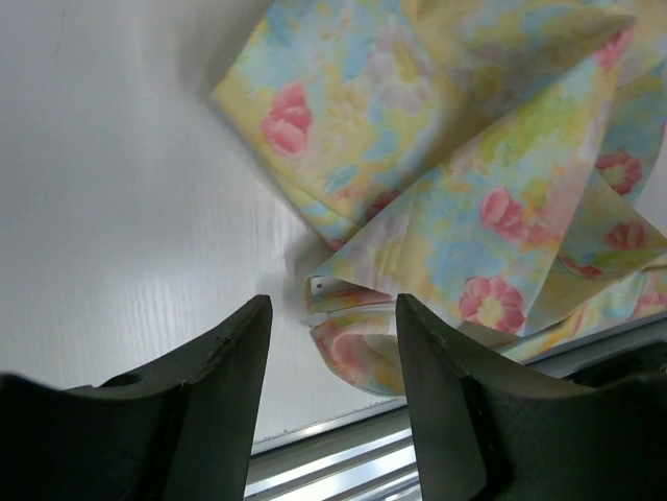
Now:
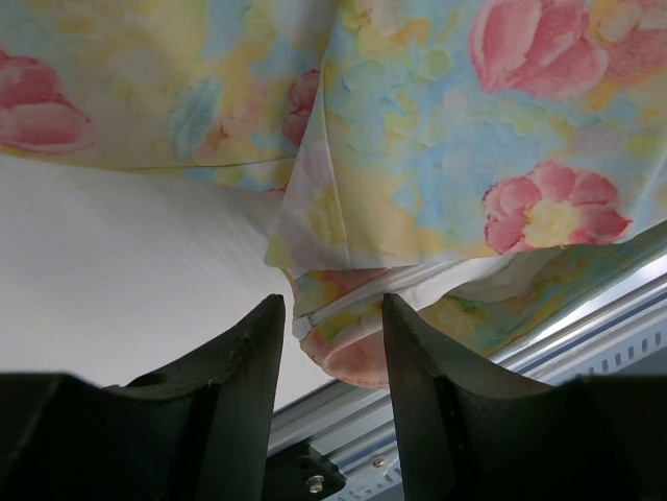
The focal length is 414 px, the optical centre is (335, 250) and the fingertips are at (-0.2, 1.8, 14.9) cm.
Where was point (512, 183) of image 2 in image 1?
[481, 280]
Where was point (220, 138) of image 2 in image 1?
[343, 195]
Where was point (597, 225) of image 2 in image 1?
[509, 320]
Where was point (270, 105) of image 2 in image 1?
[367, 196]
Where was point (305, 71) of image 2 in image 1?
[393, 189]
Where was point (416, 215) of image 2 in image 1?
[431, 275]
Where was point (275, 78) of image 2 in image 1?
[379, 184]
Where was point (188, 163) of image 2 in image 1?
[322, 198]
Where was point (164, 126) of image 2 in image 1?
[327, 173]
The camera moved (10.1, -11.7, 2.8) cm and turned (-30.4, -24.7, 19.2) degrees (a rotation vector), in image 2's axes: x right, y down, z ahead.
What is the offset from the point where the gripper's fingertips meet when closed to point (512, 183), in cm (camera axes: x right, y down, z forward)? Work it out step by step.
Match in image 1: (481, 280)
Lens distortion: small
Corrected for the turn = (481, 280) rotated by (30.4, 24.7, -19.2) degrees = (748, -112)
Shift in y = -112 − 183 = -295 px
Pixels from centre = -112 − 250 = -362 px
Depth = (focal length × move down − pixels from centre × move ahead) / shift = (414 × (-11.7) − (-362) × 2.8) / (-295) = (-4843.8 − (-1013.6)) / (-295) = -3830.2 / (-295) = 13.0 cm
Right of the camera = (x − centre x) × depth / focal length = (512 − 335) × 13.0 / 414 = 5.6 cm
Down from the camera = (y − centre y) × depth / focal length = (183 − 250) × 13.0 / 414 = -2.1 cm
From the fingertips = (right, down, depth) − fingertips = (5.6, -2.1, 13.0) − (-0.2, 1.8, 14.9) = (5.8, -3.9, -1.9) cm
Is that point where the fingertips would close? no
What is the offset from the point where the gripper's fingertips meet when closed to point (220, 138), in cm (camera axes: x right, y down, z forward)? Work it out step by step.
Match in image 1: (343, 195)
Lens distortion: small
Corrected for the turn = (343, 195) rotated by (30.4, 24.7, -19.2) degrees = (490, -134)
Shift in y = -134 − 138 = -272 px
Pixels from centre = -134 − 250 = -384 px
Depth = (focal length × move down − pixels from centre × move ahead) / shift = (414 × (-11.7) − (-384) × 2.8) / (-272) = (-4843.8 − (-1075.2)) / (-272) = -3768.6 / (-272) = 13.9 cm
Right of the camera = (x − centre x) × depth / focal length = (220 − 335) × 13.9 / 414 = -3.9 cm
Down from the camera = (y − centre y) × depth / focal length = (138 − 250) × 13.9 / 414 = -3.8 cm
From the fingertips = (right, down, depth) − fingertips = (-3.9, -3.8, 13.9) − (-0.2, 1.8, 14.9) = (-3.7, -5.6, -1.0) cm
Is that point where the fingertips would close? no
